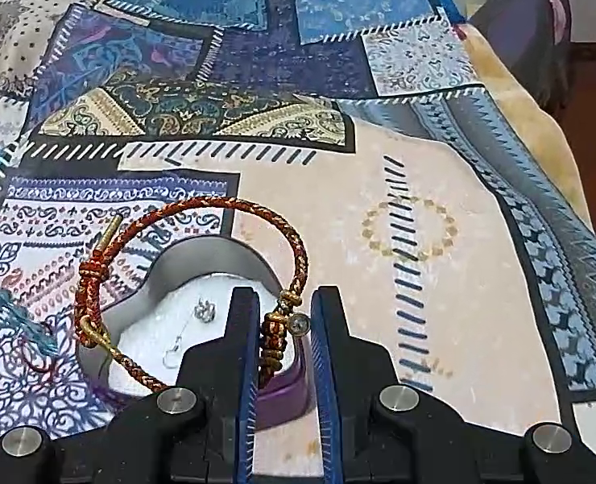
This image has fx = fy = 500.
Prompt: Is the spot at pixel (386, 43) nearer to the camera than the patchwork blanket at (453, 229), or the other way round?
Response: the patchwork blanket at (453, 229)

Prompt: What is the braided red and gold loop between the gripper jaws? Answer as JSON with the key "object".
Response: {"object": "bracelet"}

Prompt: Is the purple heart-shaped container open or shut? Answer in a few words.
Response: It is open

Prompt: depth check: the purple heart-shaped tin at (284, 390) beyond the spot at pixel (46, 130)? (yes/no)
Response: no

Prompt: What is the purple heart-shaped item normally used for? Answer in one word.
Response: Storage

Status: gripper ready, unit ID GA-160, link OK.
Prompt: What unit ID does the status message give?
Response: The unit ID is GA-160.

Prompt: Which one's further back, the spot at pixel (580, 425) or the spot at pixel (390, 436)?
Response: the spot at pixel (580, 425)

